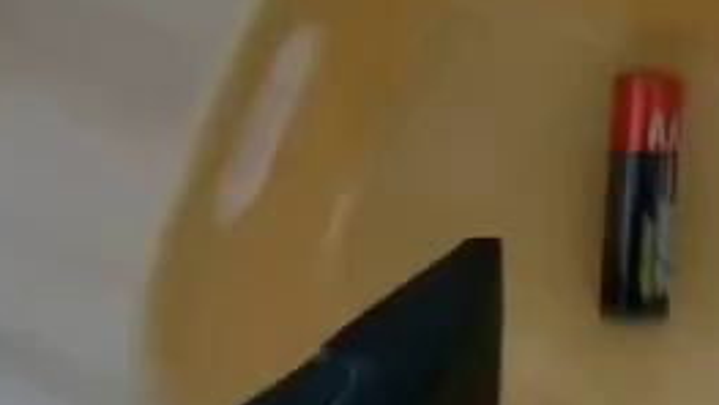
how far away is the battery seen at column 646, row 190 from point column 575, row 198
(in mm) About 16 mm apart.
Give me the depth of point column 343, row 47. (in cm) The camera is 16.7 cm from point column 343, row 47.
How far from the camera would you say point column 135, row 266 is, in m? Point column 135, row 266 sits about 0.207 m away.
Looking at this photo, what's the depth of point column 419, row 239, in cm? About 18.8 cm.
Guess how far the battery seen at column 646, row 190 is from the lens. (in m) It's about 0.169 m away.
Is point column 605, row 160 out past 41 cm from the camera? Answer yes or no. No.
